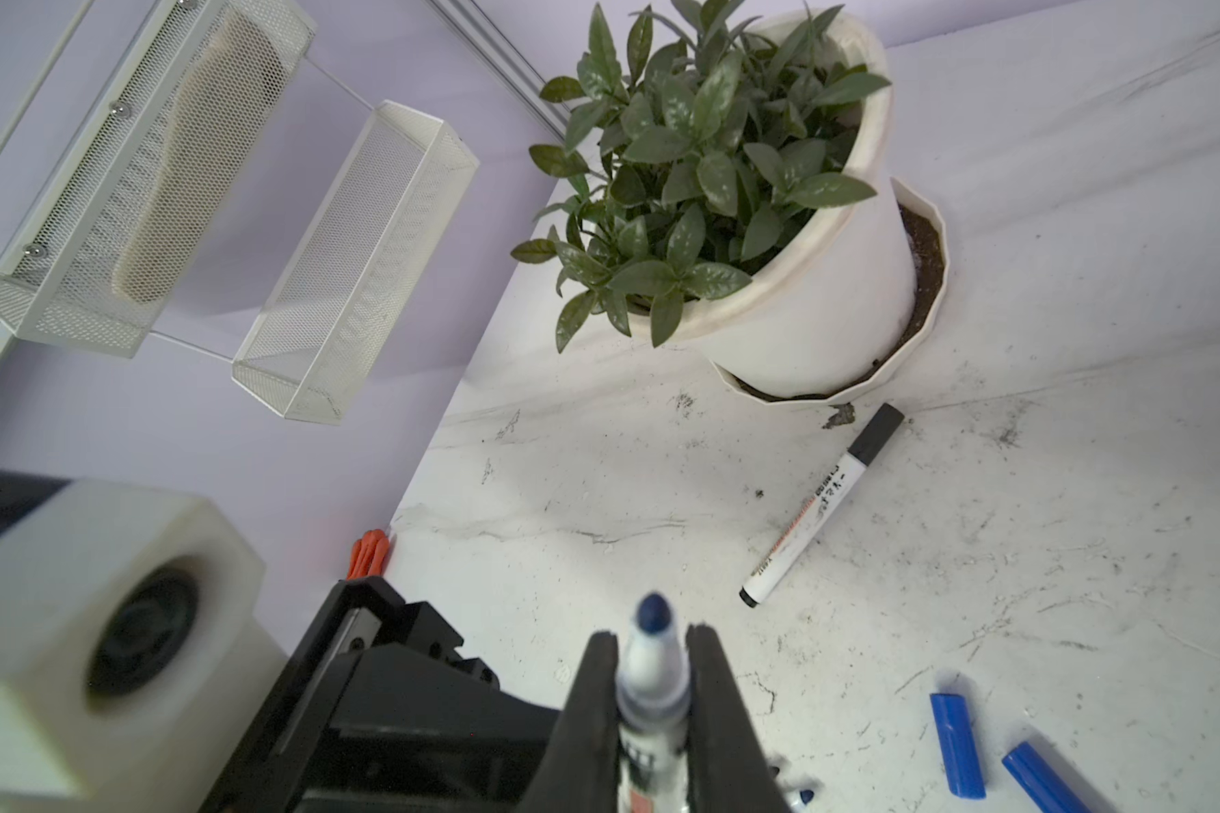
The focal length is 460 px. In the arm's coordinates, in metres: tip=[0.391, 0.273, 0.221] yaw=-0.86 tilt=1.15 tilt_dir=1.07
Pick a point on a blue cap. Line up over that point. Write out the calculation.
Blue cap: pixel (946, 703)
Where the gripper would land: (643, 652)
Error right in the picture ≈ 0.021 m
Error up in the picture ≈ -0.010 m
Picture right, in the arm's axes = (cos(yaw), sin(yaw)) = (cos(-0.86), sin(-0.86)) = (0.652, -0.758)
Picture up, in the arm's axes = (-sin(yaw), cos(yaw)) = (0.758, 0.652)
Move = error right × picture right + error up × picture up = 0.021 × (0.652, -0.758) + (-0.010) × (0.758, 0.652) = (0.006, -0.022) m
New position = tip + move = (0.391, 0.273) + (0.006, -0.022) = (0.397, 0.251) m
Length of the move = √(0.006² + (-0.022)²) = 0.023 m
Lined up to begin with (within 0.02 m)? 0.023 ≥ 0.02, so no
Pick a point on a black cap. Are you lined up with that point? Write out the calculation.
Black cap: pixel (886, 421)
Where the gripper would land: (643, 652)
Error right in the picture ≈ 0.032 m
Error up in the picture ≈ 0.115 m
Picture right, in the arm's axes = (cos(yaw), sin(yaw)) = (cos(-0.86), sin(-0.86)) = (0.652, -0.758)
Picture up, in the arm's axes = (-sin(yaw), cos(yaw)) = (0.758, 0.652)
Move = error right × picture right + error up × picture up = 0.032 × (0.652, -0.758) + 0.115 × (0.758, 0.652) = (0.108, 0.051) m
New position = tip + move = (0.391, 0.273) + (0.108, 0.051) = (0.499, 0.324) m
Length of the move = √(0.108² + 0.051²) = 0.119 m
Lined up (within 0.02 m)? 0.119 ≥ 0.02, so no
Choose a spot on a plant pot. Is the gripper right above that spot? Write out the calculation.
Plant pot: pixel (800, 332)
Where the gripper would land: (643, 652)
Error right in the picture ≈ 0.016 m
Error up in the picture ≈ 0.135 m
Picture right, in the arm's axes = (cos(yaw), sin(yaw)) = (cos(-0.86), sin(-0.86)) = (0.652, -0.758)
Picture up, in the arm's axes = (-sin(yaw), cos(yaw)) = (0.758, 0.652)
Move = error right × picture right + error up × picture up = 0.016 × (0.652, -0.758) + 0.135 × (0.758, 0.652) = (0.113, 0.076) m
New position = tip + move = (0.391, 0.273) + (0.113, 0.076) = (0.504, 0.349) m
Length of the move = √(0.113² + 0.076²) = 0.136 m
Lined up (within 0.02 m)? 0.136 ≥ 0.02, so no
